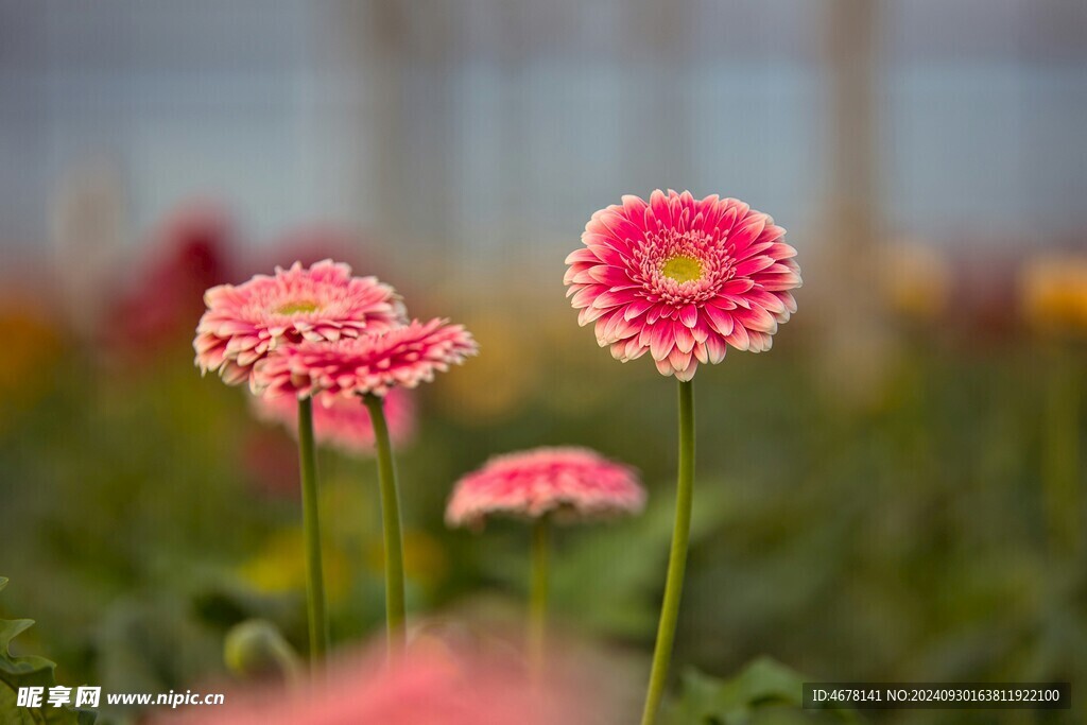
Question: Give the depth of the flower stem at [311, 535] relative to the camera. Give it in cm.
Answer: Around 75.7cm.

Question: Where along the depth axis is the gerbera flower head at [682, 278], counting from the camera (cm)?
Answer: It's 74.1cm away.

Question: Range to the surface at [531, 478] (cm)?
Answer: That's 83.9cm.

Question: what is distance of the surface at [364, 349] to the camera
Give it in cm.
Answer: It's roughly 74.1cm from the lens.

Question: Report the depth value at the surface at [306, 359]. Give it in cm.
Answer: Estimated at 72.9cm.

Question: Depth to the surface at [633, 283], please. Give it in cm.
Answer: Estimated at 74.0cm.

